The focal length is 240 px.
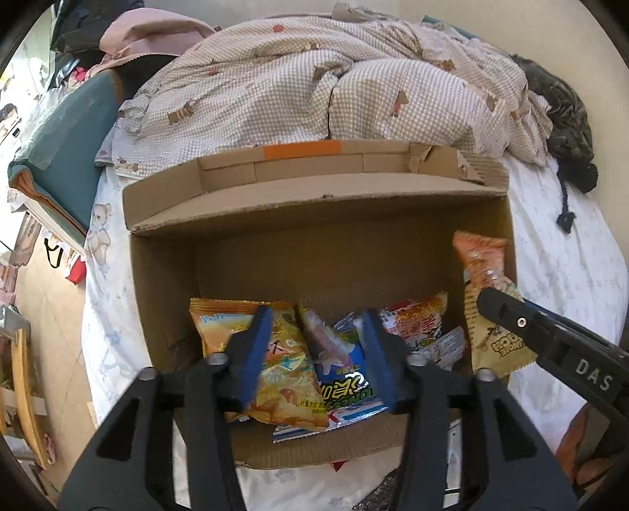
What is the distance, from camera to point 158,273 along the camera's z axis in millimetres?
145

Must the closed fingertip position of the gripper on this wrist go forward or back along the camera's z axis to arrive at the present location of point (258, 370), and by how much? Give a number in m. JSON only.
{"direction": "back", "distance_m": 0.045}

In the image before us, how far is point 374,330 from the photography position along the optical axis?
0.314ft

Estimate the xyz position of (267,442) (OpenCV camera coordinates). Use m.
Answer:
(-0.041, 0.159, 0.154)

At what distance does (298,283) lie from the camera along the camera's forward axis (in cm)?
22.9

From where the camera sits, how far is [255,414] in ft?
0.418

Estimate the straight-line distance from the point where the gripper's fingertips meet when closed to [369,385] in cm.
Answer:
9.2

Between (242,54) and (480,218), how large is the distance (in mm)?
517

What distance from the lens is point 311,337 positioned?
0.186m

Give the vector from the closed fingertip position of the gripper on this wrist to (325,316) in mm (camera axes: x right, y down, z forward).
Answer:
(10, 27, 100)

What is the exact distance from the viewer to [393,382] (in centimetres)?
6.8

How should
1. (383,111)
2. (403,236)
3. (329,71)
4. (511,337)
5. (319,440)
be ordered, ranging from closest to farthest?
(511,337), (319,440), (403,236), (383,111), (329,71)

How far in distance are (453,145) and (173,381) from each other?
43.1cm

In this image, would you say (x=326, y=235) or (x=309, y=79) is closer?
(x=326, y=235)

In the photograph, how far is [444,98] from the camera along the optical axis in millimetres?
276

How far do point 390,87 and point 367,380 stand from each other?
388 mm

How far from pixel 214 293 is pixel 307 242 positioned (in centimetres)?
10.4

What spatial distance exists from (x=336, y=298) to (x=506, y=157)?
53.1 cm

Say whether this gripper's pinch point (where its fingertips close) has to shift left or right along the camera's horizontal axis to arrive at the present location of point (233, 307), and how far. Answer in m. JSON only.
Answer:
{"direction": "left", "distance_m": 0.058}

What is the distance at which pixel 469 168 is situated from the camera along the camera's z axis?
0.196m

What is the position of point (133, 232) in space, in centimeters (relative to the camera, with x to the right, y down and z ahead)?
(-11.3, -1.2, 11.8)

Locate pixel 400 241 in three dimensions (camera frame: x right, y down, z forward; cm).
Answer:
(8.8, -1.1, 24.3)

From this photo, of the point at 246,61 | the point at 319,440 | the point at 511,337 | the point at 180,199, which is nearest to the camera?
the point at 511,337

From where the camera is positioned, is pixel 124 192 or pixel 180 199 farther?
pixel 180 199

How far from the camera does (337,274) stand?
23.3 centimetres

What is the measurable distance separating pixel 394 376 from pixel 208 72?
0.592m

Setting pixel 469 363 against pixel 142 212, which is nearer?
pixel 142 212
